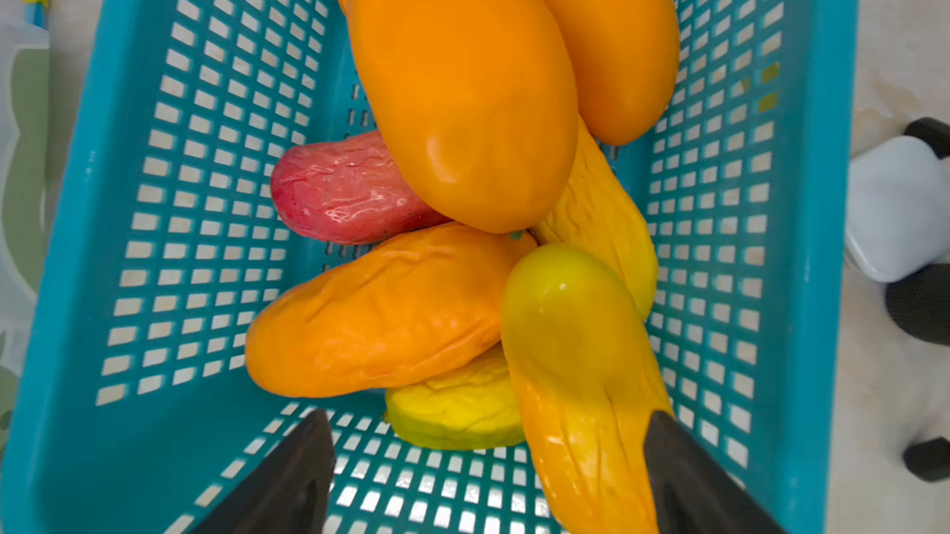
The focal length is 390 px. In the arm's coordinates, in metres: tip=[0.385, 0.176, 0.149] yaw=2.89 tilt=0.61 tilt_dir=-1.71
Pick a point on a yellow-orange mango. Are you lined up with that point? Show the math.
Yellow-orange mango: pixel (582, 366)
Where the gripper would land if lowered vertically: (505, 391)
Offset right in the image ≈ 0.025 m
Offset up in the image ≈ 0.010 m
Image right, in the arm's axes = (cos(yaw), sin(yaw)) = (cos(2.89), sin(2.89)) = (-0.969, 0.249)
Image up, in the arm's axes = (-sin(yaw), cos(yaw)) = (-0.249, -0.969)
Move = offset right * image right + offset up * image up = 0.025 * (-0.969, 0.249) + 0.010 * (-0.249, -0.969) = (-0.027, -0.003) m
Goal = tip + move = (0.385, 0.176) + (-0.027, -0.003) = (0.358, 0.173) m
Distance to move = sqrt((-0.027)^2 + (-0.003)^2) = 0.027 m
Lined up (within 0.02 m)? 0.027 >= 0.02, so no
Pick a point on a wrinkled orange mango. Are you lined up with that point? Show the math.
Wrinkled orange mango: pixel (383, 312)
Where the gripper would land if lowered vertically: (505, 391)
Offset right in the image ≈ -0.049 m
Offset up in the image ≈ 0.023 m
Image right, in the arm's axes = (cos(yaw), sin(yaw)) = (cos(2.89), sin(2.89)) = (-0.969, 0.249)
Image up, in the arm's axes = (-sin(yaw), cos(yaw)) = (-0.249, -0.969)
Move = offset right * image right + offset up * image up = -0.049 * (-0.969, 0.249) + 0.023 * (-0.249, -0.969) = (0.042, -0.034) m
Goal = tip + move = (0.385, 0.176) + (0.042, -0.034) = (0.427, 0.142) m
Distance to move = sqrt(0.042^2 + (-0.034)^2) = 0.054 m
Lined up (within 0.02 m)? 0.054 >= 0.02, so no
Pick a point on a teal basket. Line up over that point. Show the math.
Teal basket: pixel (131, 124)
Where the gripper would land if lowered vertically: (505, 391)
Offset right in the image ≈ -0.136 m
Offset up in the image ≈ 0.088 m
Image right, in the arm's axes = (cos(yaw), sin(yaw)) = (cos(2.89), sin(2.89)) = (-0.969, 0.249)
Image up, in the arm's axes = (-sin(yaw), cos(yaw)) = (-0.249, -0.969)
Move = offset right * image right + offset up * image up = -0.136 * (-0.969, 0.249) + 0.088 * (-0.249, -0.969) = (0.110, -0.119) m
Goal = tip + move = (0.385, 0.176) + (0.110, -0.119) = (0.495, 0.057) m
Distance to move = sqrt(0.110^2 + (-0.119)^2) = 0.162 m
Lined up already (within 0.02 m)? 0.162 >= 0.02, so no
